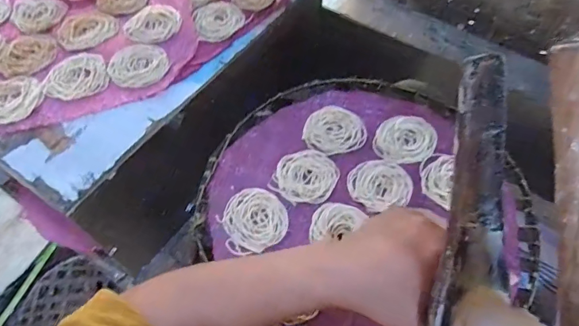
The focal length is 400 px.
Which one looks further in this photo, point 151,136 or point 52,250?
point 52,250

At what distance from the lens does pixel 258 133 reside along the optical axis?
1.725 feet

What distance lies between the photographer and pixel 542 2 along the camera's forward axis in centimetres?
68.6

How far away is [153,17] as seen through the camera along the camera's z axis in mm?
580

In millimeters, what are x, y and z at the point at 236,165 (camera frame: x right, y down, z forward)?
(-65, 3, 498)

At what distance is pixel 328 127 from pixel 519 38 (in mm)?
480

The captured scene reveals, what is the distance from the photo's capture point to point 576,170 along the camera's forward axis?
13.9cm

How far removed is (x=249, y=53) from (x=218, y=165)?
18.3 cm

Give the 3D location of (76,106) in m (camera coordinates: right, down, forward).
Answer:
(-0.265, -0.070, 0.505)

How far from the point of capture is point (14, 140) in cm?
47.5

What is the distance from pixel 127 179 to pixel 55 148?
0.286ft

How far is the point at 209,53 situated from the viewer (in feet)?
1.846

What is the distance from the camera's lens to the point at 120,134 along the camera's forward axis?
480mm

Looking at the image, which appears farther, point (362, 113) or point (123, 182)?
point (362, 113)

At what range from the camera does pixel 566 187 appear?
5.68 inches

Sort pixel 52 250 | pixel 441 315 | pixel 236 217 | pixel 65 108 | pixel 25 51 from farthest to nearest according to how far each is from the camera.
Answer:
pixel 52 250 > pixel 25 51 > pixel 65 108 > pixel 236 217 > pixel 441 315

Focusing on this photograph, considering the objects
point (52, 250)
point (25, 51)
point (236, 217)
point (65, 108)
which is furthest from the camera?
point (52, 250)

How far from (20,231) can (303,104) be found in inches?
46.16

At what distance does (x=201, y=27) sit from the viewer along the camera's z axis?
582 millimetres

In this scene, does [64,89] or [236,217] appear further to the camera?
[64,89]

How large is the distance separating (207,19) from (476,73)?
1.591 ft

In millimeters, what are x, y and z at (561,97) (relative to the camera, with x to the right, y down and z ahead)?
(92, -22, 134)

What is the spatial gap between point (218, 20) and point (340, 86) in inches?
8.04
